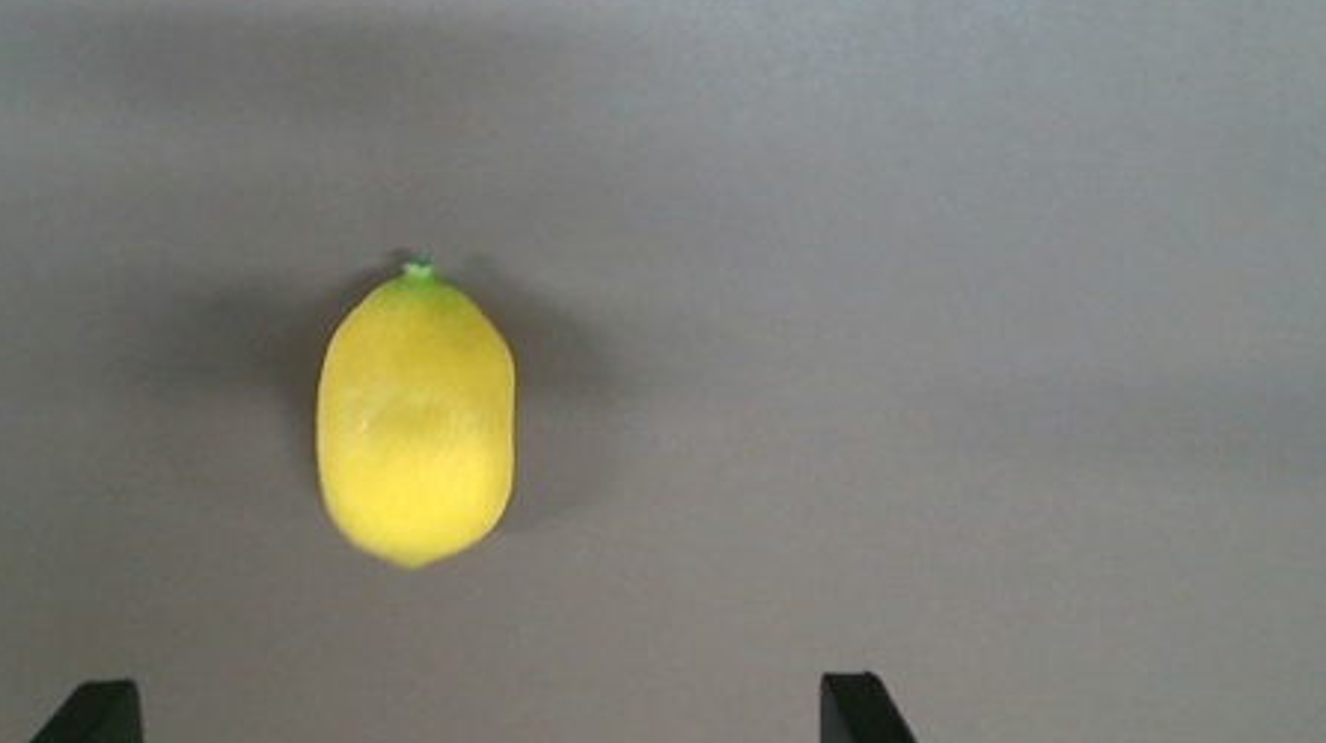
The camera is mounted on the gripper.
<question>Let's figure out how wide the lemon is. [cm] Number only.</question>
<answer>5.5</answer>
